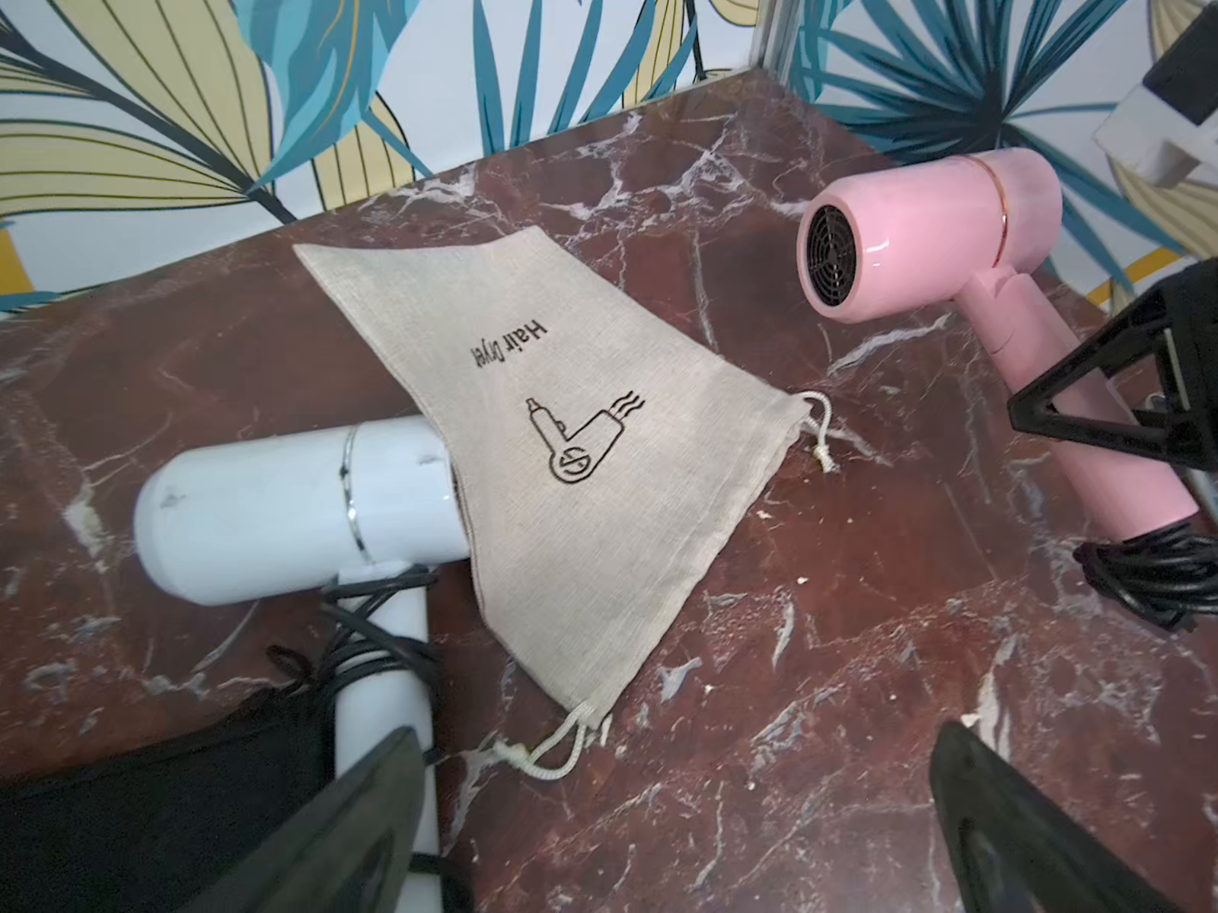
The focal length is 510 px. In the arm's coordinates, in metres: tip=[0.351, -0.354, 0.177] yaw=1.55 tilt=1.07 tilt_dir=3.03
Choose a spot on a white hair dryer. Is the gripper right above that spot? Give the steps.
White hair dryer: at (298, 511)
Going straight down, the gripper lands at: (621, 789)
Error right in the image ≈ -0.138 m
Error up in the image ≈ 0.087 m
Image right, in the arm's axes = (cos(yaw), sin(yaw)) = (cos(1.55), sin(1.55)) = (0.021, 1.000)
Image up, in the arm's axes = (-sin(yaw), cos(yaw)) = (-1.000, 0.021)
Move = error right * image right + error up * image up = -0.138 * (0.021, 1.000) + 0.087 * (-1.000, 0.021) = (-0.090, -0.136) m
Goal = tip + move = (0.351, -0.354) + (-0.090, -0.136) = (0.261, -0.490) m
Distance to move = sqrt((-0.090)^2 + (-0.136)^2) = 0.163 m
Lined up (within 0.02 m)? 0.163 >= 0.02, so no
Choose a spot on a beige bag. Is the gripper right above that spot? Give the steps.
Beige bag: at (618, 442)
Going straight down, the gripper lands at: (621, 789)
Error right in the image ≈ -0.011 m
Error up in the image ≈ 0.169 m
Image right, in the arm's axes = (cos(yaw), sin(yaw)) = (cos(1.55), sin(1.55)) = (0.021, 1.000)
Image up, in the arm's axes = (-sin(yaw), cos(yaw)) = (-1.000, 0.021)
Move = error right * image right + error up * image up = -0.011 * (0.021, 1.000) + 0.169 * (-1.000, 0.021) = (-0.169, -0.007) m
Goal = tip + move = (0.351, -0.354) + (-0.169, -0.007) = (0.182, -0.361) m
Distance to move = sqrt((-0.169)^2 + (-0.007)^2) = 0.169 m
Lined up (within 0.02 m)? 0.169 >= 0.02, so no
